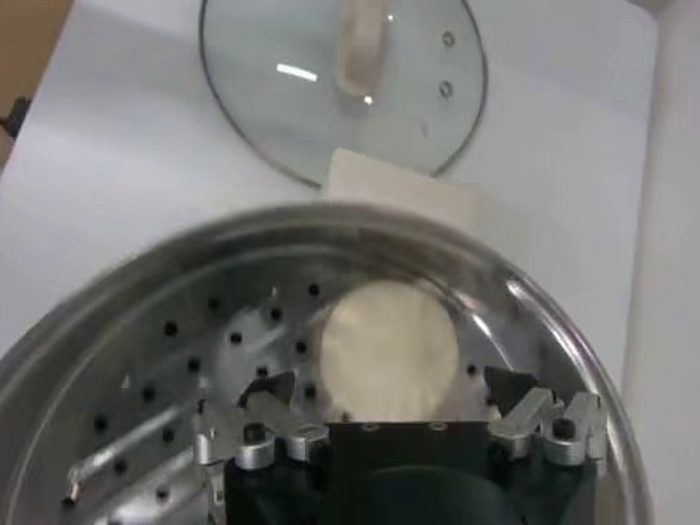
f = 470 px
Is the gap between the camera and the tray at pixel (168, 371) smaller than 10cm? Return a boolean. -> False
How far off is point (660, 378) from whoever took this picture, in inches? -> It's 16.6in away.
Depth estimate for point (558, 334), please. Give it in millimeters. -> It's about 217mm away.
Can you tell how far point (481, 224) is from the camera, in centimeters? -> 42.9cm or so.
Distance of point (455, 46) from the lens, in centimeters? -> Approximately 47.4cm.
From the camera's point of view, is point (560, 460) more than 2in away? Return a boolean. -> True
